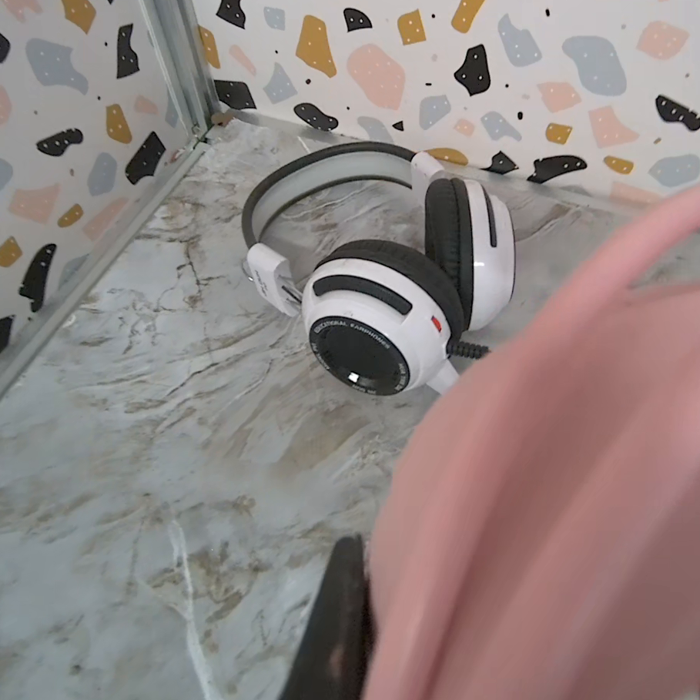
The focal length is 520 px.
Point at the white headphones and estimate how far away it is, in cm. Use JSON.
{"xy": [391, 303], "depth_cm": 28.9}
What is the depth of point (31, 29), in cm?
38.8
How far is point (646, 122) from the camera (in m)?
0.438
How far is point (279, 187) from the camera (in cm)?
44.0
